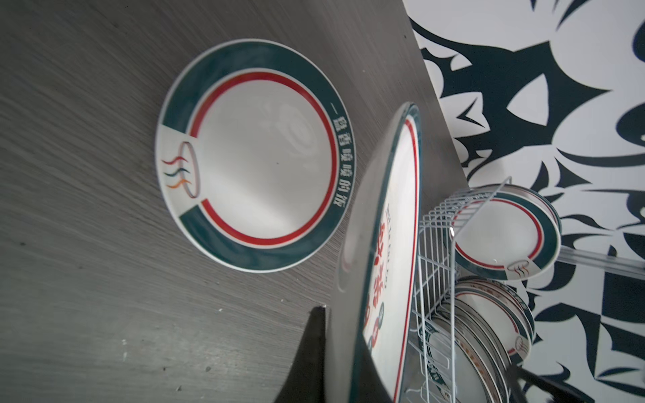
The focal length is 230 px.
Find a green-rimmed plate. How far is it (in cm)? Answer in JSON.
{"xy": [255, 156], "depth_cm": 20.9}
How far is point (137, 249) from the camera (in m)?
0.17
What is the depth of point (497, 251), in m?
0.49
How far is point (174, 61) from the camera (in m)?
0.18
